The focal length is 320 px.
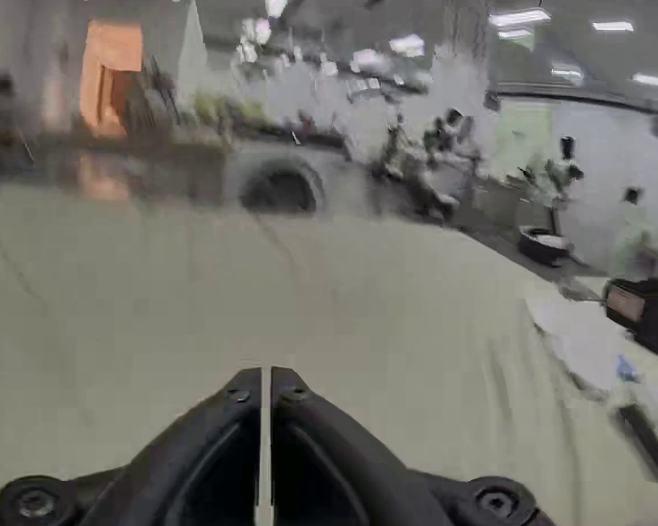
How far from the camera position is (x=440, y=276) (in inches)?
31.80

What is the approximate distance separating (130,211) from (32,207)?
27.8cm

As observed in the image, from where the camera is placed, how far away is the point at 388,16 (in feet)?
22.241

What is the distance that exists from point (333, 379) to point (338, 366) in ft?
0.087

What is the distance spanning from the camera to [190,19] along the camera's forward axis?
185.14 inches

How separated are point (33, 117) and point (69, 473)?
21.017 feet

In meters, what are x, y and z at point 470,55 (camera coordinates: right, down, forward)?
(3.317, -4.287, 5.763)

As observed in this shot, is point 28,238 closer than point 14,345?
No

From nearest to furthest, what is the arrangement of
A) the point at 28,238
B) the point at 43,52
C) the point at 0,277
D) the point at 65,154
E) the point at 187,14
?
the point at 0,277, the point at 28,238, the point at 65,154, the point at 43,52, the point at 187,14

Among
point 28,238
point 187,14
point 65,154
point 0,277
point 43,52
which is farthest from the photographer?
point 187,14

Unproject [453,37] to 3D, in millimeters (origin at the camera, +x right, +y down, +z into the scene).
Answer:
(2909, -4578, 5557)

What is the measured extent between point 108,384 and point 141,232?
0.456 metres

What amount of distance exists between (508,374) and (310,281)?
0.399 m

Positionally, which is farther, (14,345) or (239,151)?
(239,151)

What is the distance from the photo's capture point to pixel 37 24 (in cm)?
286.0

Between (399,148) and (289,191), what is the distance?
6.034 meters

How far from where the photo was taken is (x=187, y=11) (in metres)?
4.434

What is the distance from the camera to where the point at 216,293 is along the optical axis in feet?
1.683

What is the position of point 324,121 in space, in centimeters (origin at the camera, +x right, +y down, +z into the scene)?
(-2.7, -345.1, 750.4)

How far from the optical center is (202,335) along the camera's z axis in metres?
0.413

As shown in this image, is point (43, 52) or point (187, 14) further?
point (187, 14)

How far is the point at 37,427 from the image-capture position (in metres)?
0.199

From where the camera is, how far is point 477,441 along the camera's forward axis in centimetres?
34.9
